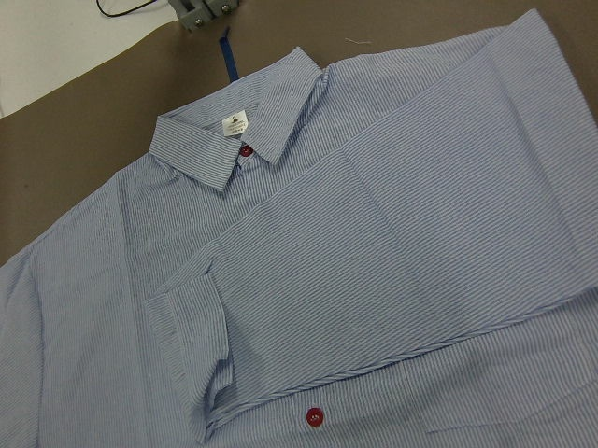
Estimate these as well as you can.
| farther from camera (the surface at (140, 189) vs the surface at (12, 39)) | the surface at (12, 39) |
| camera-nearest of the surface at (531, 395) and the surface at (201, 230) | the surface at (531, 395) |
| the surface at (508, 16) camera depth | 37.0 cm |
| the surface at (365, 409) vs the surface at (155, 402) nearer camera | the surface at (365, 409) |
| dist the surface at (508, 16) to the surface at (201, 230) | 33.0 cm |
